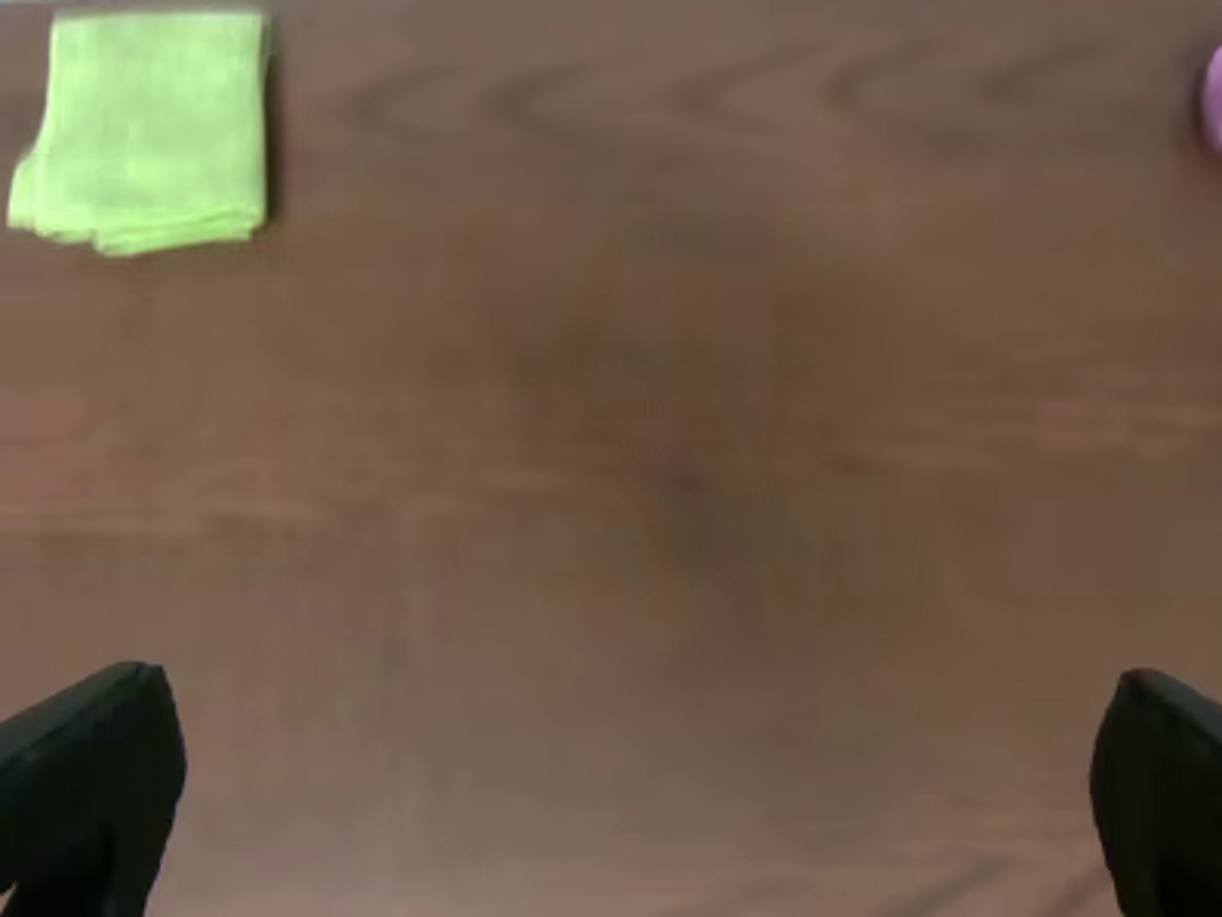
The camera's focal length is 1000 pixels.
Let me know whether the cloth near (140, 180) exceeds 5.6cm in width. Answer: Yes.
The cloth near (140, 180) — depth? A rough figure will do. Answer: That's 53cm.
